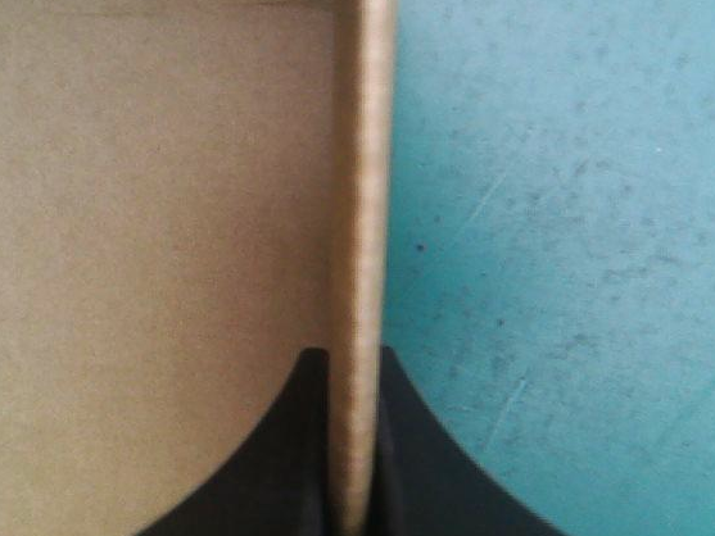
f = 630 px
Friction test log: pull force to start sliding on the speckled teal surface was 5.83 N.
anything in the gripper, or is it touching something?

Can't tell if it's touching; fingers straddle a brown edge

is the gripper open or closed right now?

The dark fingers sit either side of the brown edge, but how far they're open is hidden behind it.

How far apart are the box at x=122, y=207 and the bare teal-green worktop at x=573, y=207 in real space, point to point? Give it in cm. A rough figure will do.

about 12 cm

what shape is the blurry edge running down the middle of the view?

It's a long, narrow, nearly straight strip.

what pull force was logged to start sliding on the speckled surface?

The logged pull force was 5.83 N.

